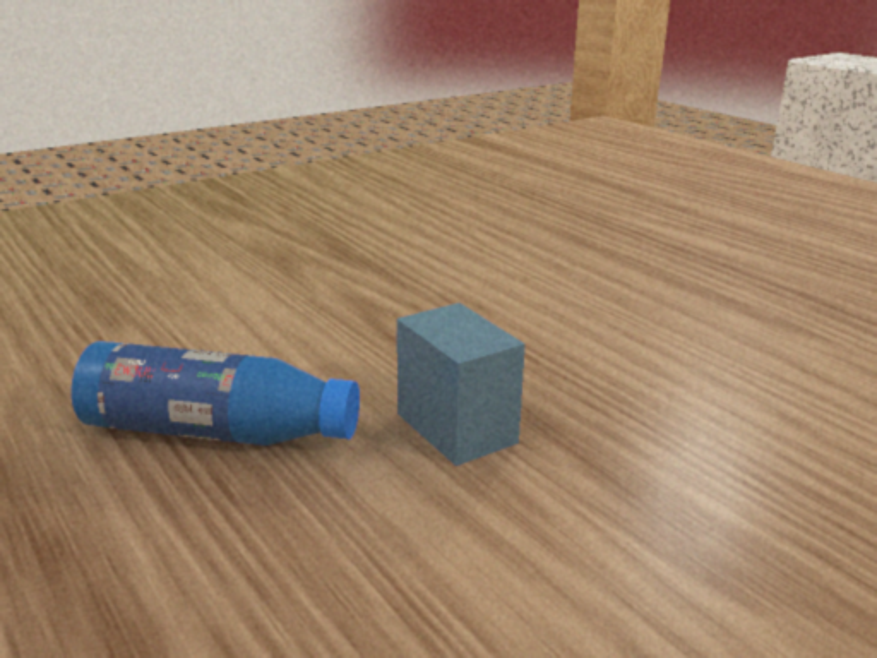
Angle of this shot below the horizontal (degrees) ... 26
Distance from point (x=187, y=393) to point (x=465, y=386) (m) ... 0.140
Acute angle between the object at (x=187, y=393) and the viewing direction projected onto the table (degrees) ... 80
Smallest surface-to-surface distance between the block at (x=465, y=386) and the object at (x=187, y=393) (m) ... 0.026
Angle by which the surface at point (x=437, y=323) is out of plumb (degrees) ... 90
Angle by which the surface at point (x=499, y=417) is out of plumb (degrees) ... 0
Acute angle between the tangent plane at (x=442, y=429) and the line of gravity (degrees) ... 0
